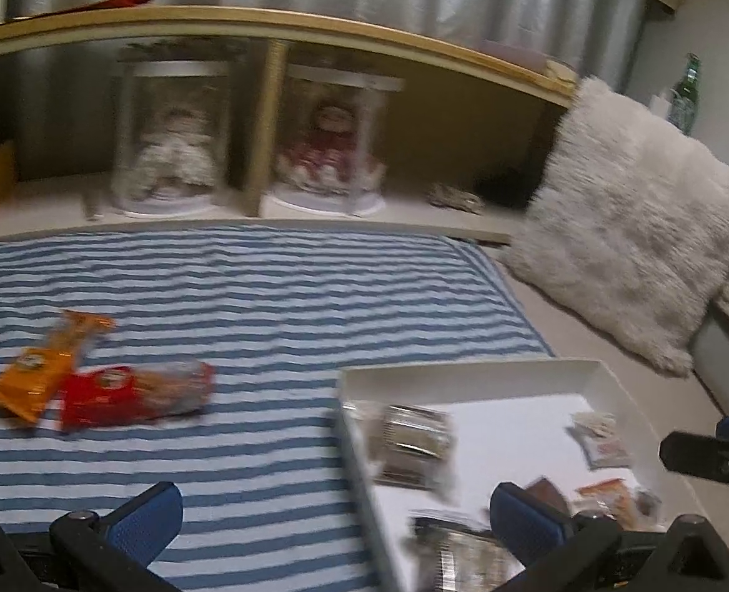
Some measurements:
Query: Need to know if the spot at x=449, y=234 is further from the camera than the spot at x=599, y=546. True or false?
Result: True.
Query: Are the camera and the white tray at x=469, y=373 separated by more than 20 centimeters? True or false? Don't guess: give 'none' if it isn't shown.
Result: True.
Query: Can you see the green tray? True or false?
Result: False.
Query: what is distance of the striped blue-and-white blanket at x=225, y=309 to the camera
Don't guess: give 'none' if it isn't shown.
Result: 46 centimeters.
